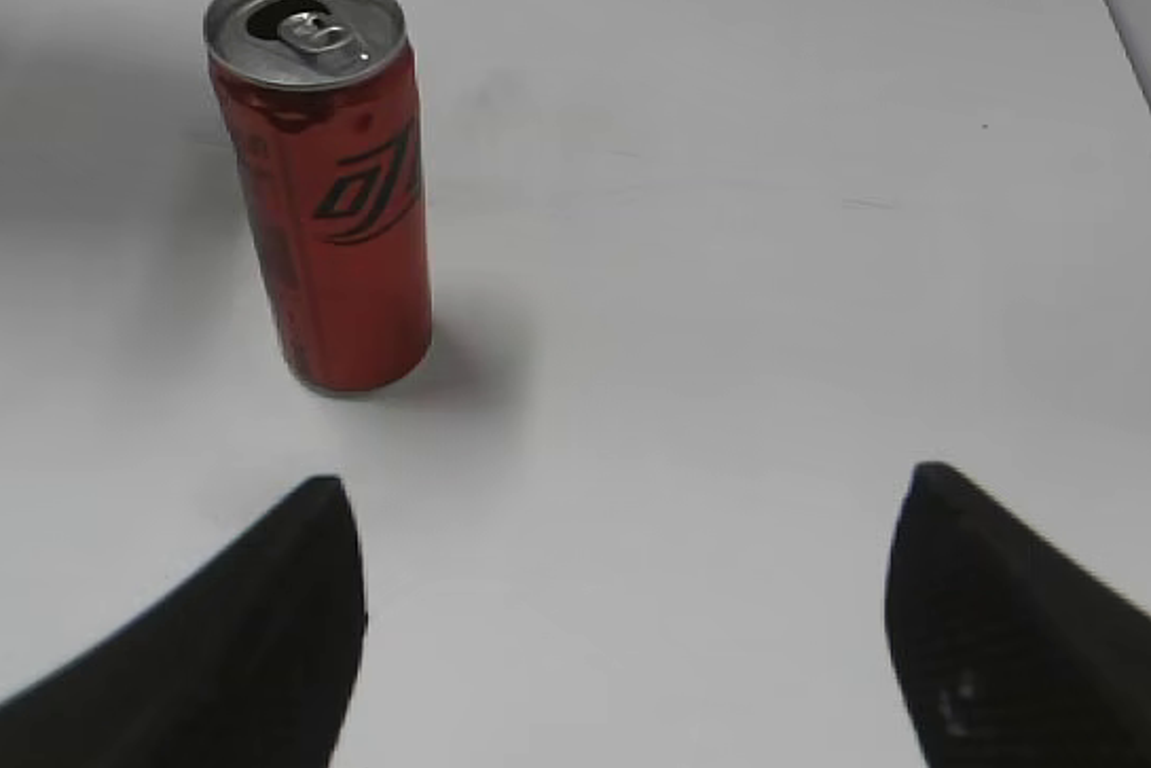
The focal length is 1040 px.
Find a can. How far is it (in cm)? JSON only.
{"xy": [307, 41], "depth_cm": 28.1}
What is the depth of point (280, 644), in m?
0.09
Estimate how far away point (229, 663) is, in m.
0.08
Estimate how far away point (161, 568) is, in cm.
32.9
